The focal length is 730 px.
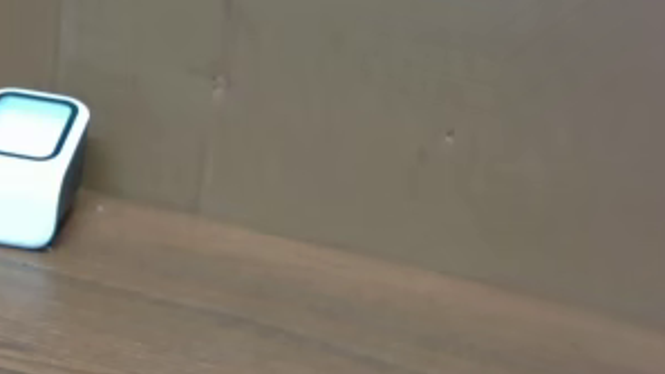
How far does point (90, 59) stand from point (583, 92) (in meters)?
0.40

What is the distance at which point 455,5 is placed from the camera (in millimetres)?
575

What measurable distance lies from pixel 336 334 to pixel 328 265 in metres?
0.11

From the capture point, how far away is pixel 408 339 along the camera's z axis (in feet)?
1.71

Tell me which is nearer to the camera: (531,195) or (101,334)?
(101,334)

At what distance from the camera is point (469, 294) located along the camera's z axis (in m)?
0.61

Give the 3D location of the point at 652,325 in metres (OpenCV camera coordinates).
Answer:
(0.253, 0.114, 0.630)

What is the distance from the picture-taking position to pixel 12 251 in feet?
1.66

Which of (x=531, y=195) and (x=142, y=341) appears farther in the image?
(x=531, y=195)

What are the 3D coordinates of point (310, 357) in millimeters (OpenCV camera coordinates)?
(-16, 111, 469)

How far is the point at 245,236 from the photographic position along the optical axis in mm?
622

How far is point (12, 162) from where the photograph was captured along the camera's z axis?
0.51 meters

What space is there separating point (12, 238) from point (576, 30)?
44.0 cm

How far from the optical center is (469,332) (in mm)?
549

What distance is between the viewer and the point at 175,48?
608mm

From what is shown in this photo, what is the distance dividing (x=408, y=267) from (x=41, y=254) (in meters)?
0.30

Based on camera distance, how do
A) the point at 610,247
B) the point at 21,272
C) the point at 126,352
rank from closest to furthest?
the point at 126,352 → the point at 21,272 → the point at 610,247

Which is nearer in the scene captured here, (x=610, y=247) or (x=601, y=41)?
(x=601, y=41)

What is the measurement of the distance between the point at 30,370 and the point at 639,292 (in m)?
0.48

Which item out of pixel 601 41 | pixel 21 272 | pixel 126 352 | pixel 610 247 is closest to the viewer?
pixel 126 352

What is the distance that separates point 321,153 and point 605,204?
22.3cm

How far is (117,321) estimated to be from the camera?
456 millimetres

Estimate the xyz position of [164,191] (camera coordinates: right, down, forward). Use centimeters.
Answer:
(-15.4, 0.4, 64.7)
